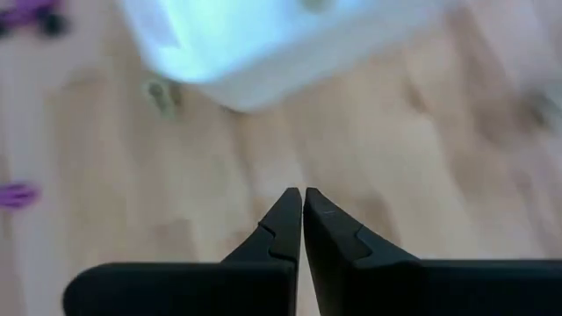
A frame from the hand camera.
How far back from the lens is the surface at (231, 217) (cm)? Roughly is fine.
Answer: I'd say 19 centimeters.
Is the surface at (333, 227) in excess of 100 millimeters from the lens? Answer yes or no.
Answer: no
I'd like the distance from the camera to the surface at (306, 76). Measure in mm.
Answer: About 181 millimeters from the camera.
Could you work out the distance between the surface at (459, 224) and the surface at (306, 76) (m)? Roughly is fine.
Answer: About 0.13 meters, straight-line.
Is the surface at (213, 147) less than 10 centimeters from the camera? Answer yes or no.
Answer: no
